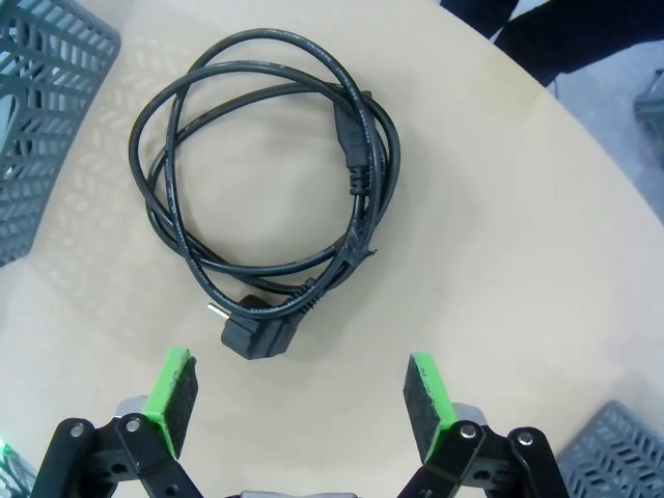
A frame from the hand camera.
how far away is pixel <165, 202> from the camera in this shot around 23.2 cm
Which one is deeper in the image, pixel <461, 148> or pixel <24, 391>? pixel <24, 391>
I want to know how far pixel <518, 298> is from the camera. around 24.0 cm
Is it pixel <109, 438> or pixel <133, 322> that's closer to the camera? pixel <109, 438>
